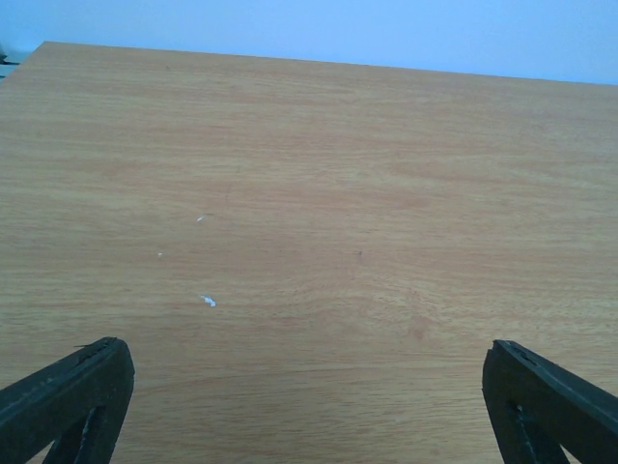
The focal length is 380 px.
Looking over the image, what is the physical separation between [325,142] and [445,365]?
19.4 cm

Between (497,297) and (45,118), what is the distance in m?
0.351

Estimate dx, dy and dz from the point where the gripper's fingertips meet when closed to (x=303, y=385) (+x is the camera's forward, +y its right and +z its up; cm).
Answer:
(7.8, -0.2, -3.8)

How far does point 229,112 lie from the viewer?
0.328 m

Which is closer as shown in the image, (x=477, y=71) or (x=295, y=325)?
(x=295, y=325)

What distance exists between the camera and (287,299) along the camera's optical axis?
8.04 inches

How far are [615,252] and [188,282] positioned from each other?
0.279m

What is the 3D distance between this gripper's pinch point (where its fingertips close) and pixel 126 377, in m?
0.045

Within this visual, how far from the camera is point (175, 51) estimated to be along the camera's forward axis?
1.316 feet

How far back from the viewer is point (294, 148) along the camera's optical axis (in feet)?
0.987

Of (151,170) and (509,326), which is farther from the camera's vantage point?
(151,170)

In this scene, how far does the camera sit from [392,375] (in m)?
0.181

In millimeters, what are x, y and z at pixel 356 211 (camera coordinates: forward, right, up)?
(258, 35, 12)

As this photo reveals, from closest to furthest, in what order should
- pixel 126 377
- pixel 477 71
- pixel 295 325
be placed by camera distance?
pixel 126 377
pixel 295 325
pixel 477 71

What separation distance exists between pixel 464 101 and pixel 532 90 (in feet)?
0.335

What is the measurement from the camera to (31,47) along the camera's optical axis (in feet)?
1.291

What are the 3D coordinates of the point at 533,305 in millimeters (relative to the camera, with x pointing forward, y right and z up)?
(217, 132, -44)

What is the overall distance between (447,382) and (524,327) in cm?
6.2

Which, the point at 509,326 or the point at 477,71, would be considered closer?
the point at 509,326

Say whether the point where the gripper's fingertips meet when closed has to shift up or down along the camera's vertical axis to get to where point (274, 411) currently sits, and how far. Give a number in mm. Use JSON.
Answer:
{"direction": "down", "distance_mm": 46}

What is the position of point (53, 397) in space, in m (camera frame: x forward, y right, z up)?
(0.067, -0.045, -0.030)

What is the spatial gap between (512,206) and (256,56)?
301 millimetres

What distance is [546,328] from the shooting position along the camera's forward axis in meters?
0.208

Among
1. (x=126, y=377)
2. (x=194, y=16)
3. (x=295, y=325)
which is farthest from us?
(x=194, y=16)

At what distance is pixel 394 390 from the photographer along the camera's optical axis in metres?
0.176

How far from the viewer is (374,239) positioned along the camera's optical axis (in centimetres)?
24.2

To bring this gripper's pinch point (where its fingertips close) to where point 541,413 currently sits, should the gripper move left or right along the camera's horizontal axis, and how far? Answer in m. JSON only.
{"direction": "right", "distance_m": 0.044}
